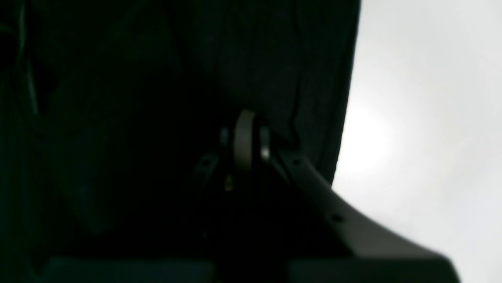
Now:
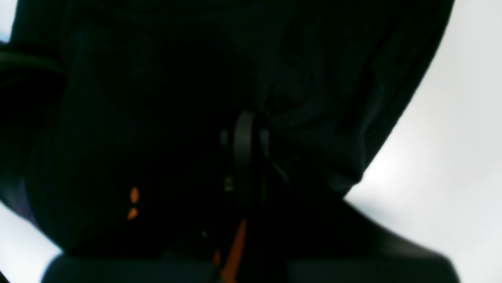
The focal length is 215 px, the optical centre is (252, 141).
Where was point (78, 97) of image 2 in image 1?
[12, 35]
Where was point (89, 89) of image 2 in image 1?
[22, 25]
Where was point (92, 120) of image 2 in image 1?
[28, 58]
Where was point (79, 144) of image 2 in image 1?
[17, 86]
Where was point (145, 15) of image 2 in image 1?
out of view
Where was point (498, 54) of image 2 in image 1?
out of view
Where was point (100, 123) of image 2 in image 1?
[37, 60]
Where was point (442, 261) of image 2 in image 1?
on the gripper
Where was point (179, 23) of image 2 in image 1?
out of view
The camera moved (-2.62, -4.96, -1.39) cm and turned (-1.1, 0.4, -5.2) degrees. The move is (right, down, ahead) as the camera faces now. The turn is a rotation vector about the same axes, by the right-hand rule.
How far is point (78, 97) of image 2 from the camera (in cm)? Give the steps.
Match in image 1: (12, 35)
Lens distortion: too large to triangulate
Estimated depth ≈ 13.5 cm
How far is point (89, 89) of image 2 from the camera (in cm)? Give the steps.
Match in image 1: (22, 25)
Lens distortion: too large to triangulate
Estimated depth ≈ 13.4 cm
